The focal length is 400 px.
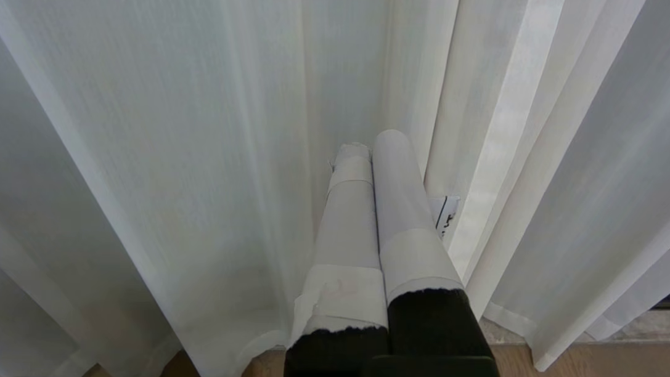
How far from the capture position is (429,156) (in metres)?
0.417

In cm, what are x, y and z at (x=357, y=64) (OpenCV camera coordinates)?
(2.3, -12.7, 40.5)

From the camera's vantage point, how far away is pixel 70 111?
1.288 feet

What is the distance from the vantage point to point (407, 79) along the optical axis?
36.2cm

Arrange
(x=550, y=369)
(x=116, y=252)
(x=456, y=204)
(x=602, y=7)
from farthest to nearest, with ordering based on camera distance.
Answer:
(x=550, y=369) > (x=116, y=252) > (x=456, y=204) > (x=602, y=7)

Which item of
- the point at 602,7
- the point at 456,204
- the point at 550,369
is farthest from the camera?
the point at 550,369

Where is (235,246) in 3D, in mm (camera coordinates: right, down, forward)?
(-166, 96, 665)

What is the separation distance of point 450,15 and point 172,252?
49.6 cm

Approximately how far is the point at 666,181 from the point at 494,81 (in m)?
0.397

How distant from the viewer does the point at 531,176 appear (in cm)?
43.5

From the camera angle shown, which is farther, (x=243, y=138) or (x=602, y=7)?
(x=243, y=138)

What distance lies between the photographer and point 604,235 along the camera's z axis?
2.144 feet

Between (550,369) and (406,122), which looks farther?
(550,369)

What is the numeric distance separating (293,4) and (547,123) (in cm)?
27.7

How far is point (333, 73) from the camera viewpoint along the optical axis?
1.379 feet

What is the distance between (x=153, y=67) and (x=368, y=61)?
22.0 centimetres

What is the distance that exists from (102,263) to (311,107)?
44.3cm

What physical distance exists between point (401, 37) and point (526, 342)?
853mm

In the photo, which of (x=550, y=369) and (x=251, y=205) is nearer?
(x=251, y=205)

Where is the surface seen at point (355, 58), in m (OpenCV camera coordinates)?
(0.021, -0.133, 0.400)

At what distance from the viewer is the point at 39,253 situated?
1.866ft

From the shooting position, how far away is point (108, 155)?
442mm

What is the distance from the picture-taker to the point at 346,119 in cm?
46.1
